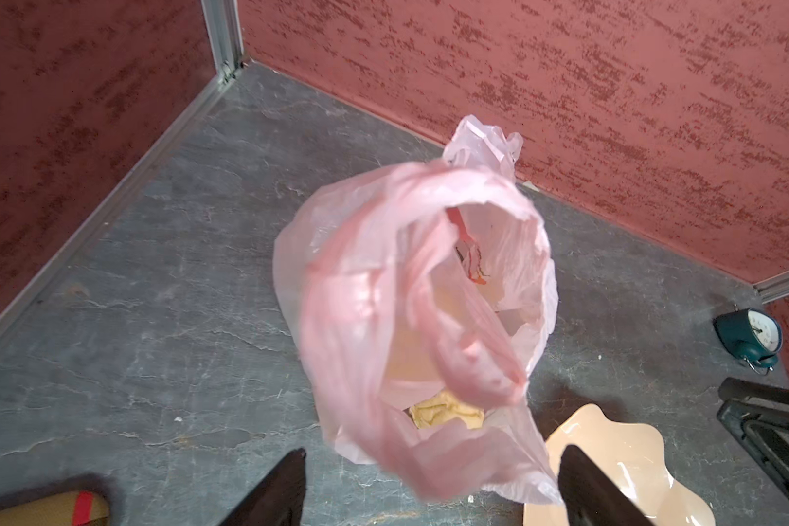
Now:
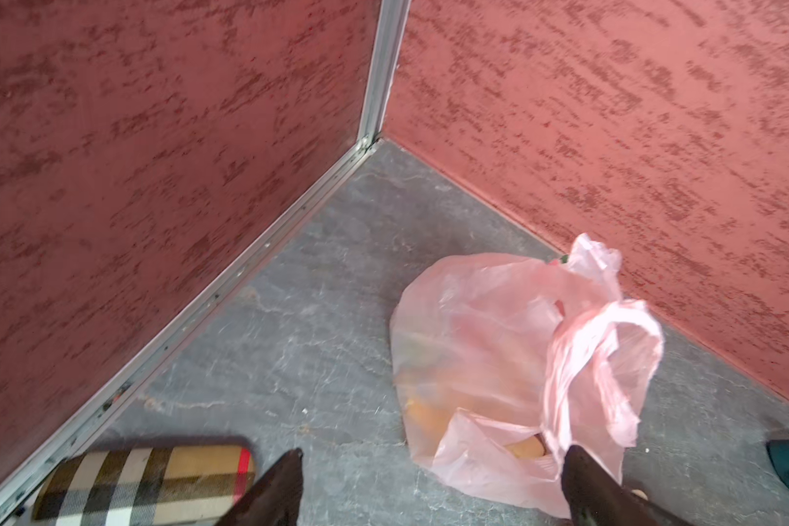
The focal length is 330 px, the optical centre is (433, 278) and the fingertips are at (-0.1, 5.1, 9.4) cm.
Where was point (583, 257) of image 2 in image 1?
[477, 150]
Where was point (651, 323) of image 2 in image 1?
[511, 202]
